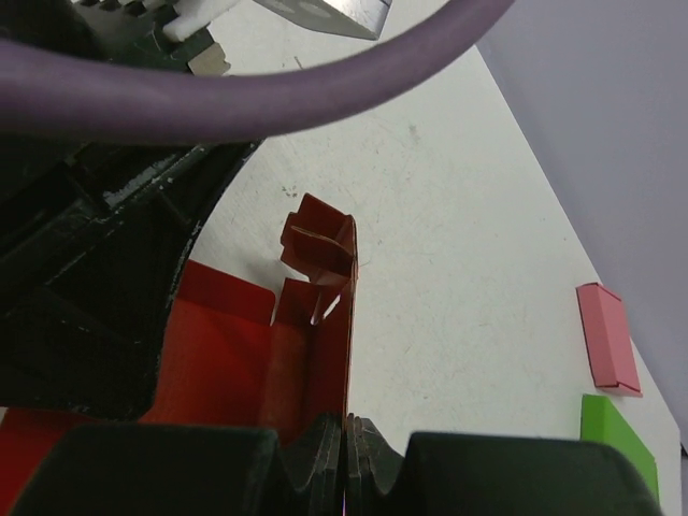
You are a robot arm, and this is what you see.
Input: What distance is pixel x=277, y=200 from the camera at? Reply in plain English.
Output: The image puts pixel x=277, y=200 at a depth of 261 millimeters.
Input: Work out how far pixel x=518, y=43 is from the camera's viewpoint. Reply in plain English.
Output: From where the picture was taken, pixel x=518, y=43 is about 571 millimeters away.
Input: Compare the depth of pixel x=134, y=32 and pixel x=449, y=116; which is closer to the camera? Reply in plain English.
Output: For pixel x=134, y=32 versus pixel x=449, y=116, closer to the camera is pixel x=134, y=32.
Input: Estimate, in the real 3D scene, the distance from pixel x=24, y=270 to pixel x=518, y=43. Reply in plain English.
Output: A string stretched from pixel x=24, y=270 to pixel x=518, y=43 would measure 643 millimeters.
